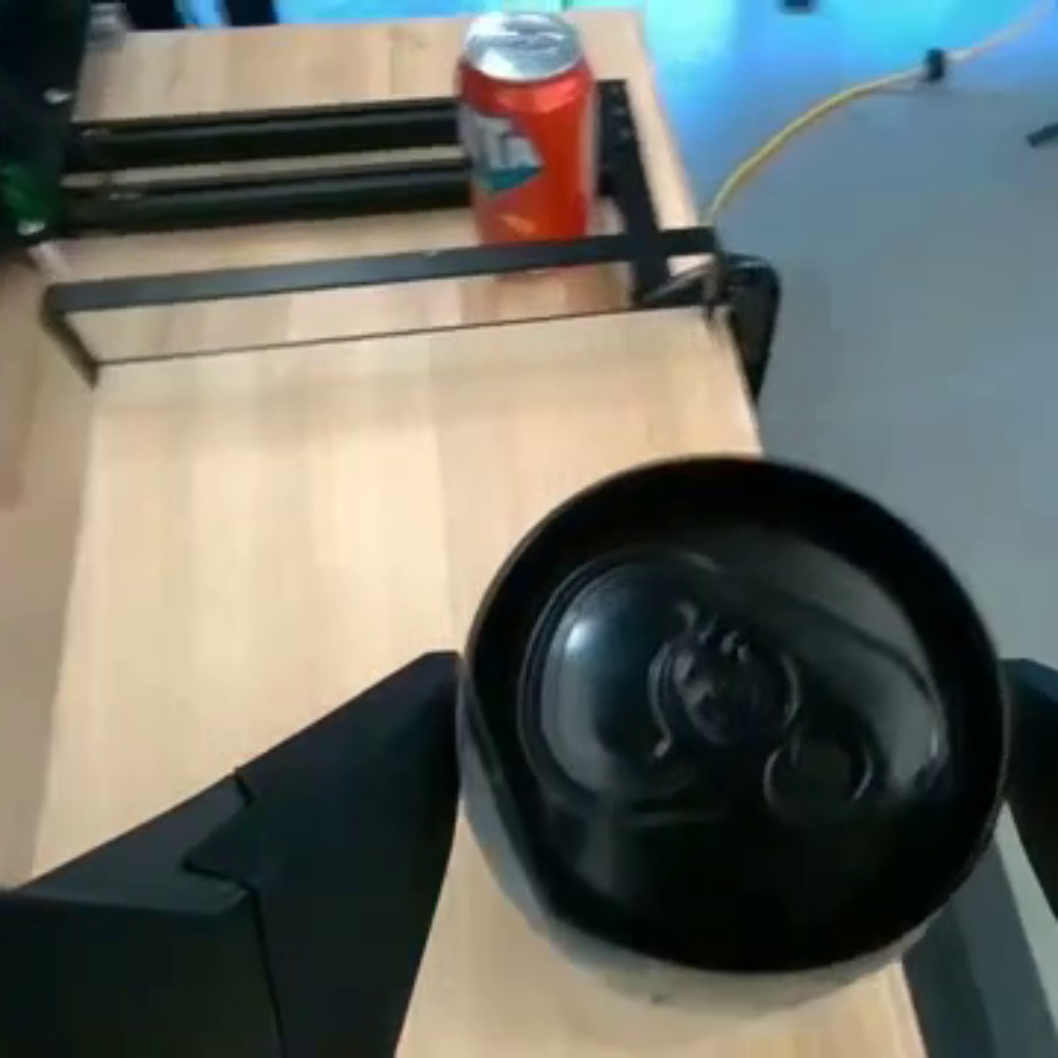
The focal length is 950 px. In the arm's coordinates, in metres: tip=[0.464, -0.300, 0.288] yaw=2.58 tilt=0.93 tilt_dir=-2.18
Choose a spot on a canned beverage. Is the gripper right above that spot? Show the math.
Canned beverage: pixel (521, 83)
Going straight down, the gripper lands at: (753, 689)
Gap right in the image: about -0.066 m
Gap up in the image: about 0.353 m
Image right, in the arm's axes = (cos(yaw), sin(yaw)) = (cos(2.58), sin(2.58)) = (-0.846, 0.533)
Image up, in the arm's axes = (-sin(yaw), cos(yaw)) = (-0.533, -0.846)
Move = gap right * image right + gap up * image up = -0.066 * (-0.846, 0.533) + 0.353 * (-0.533, -0.846) = (-0.132, -0.334) m
Goal = tip + move = (0.464, -0.300) + (-0.132, -0.334) = (0.332, -0.634) m
Length of the move = sqrt((-0.132)^2 + (-0.334)^2) = 0.359 m
Lined up (within 0.02 m)? 0.359 >= 0.02, so no
